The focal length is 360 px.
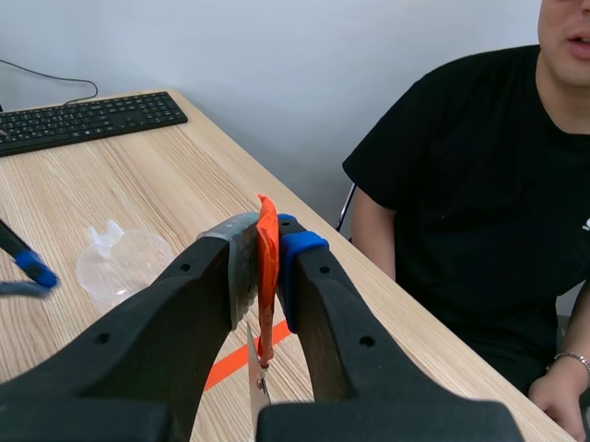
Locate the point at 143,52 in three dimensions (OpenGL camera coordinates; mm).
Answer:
(-349, 369, -791)

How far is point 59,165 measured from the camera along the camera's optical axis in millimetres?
591

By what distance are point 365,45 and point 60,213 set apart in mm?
657

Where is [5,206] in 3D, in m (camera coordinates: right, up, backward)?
(-0.421, 0.018, -0.509)

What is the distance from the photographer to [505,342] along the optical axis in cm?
63.8

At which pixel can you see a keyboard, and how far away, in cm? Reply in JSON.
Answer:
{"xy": [88, 121], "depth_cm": 67.1}

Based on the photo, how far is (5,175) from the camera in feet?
1.811

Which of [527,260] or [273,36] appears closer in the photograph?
[527,260]

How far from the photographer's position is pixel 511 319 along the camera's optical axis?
0.640 m

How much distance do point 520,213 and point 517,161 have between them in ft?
0.268

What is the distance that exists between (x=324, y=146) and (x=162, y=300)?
0.892 m

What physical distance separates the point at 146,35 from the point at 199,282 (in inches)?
33.62

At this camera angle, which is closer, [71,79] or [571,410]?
[571,410]

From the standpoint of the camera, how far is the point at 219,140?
72.6 cm

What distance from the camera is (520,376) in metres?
0.619

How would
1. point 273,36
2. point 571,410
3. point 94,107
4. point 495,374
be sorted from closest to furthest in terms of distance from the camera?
point 495,374
point 571,410
point 94,107
point 273,36

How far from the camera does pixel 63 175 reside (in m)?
0.575

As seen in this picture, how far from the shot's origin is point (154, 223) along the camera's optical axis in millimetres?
536
